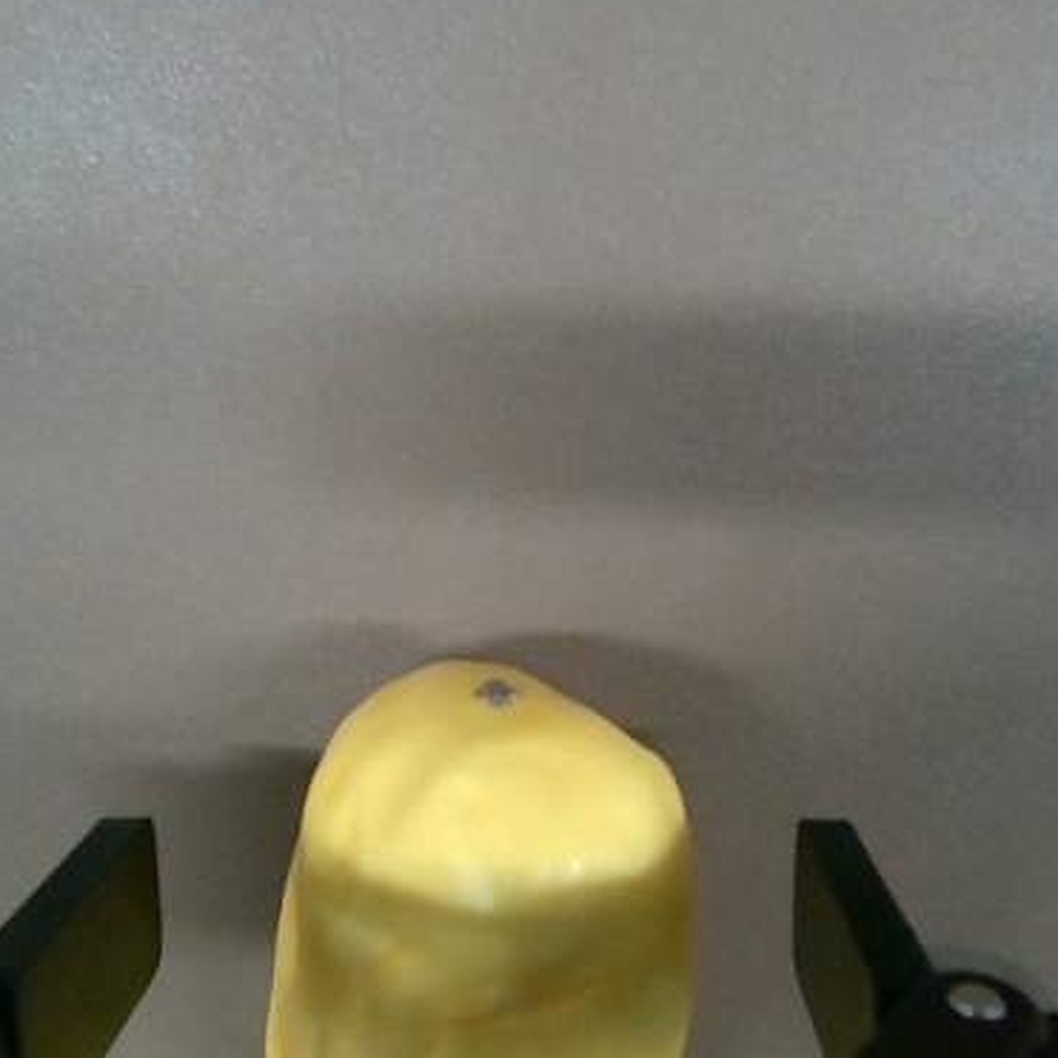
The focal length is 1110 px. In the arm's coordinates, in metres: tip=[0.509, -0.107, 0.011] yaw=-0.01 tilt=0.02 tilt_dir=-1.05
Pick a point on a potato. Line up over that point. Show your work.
Potato: at (483, 922)
Where the gripper would land: (478, 894)
Offset right in the image ≈ 0.002 m
Offset up in the image ≈ 0.011 m (measured in the arm's xy plane; from this camera angle, the point appears below the landing spot)
Image right, in the arm's axes = (cos(yaw), sin(yaw)) = (cos(-0.01), sin(-0.01)) = (1.000, -0.010)
Image up, in the arm's axes = (-sin(yaw), cos(yaw)) = (0.010, 1.000)
Move = offset right × image right + offset up × image up = 0.002 × (1.000, -0.010) + 0.011 × (0.010, 1.000) = (0.002, 0.011) m
Goal = tip + move = (0.509, -0.107) + (0.002, 0.011) = (0.511, -0.096) m
Distance to move = √(0.002² + 0.011²) = 0.011 m
Lined up already (within 0.02 m)? 0.011 < 0.02, so yes
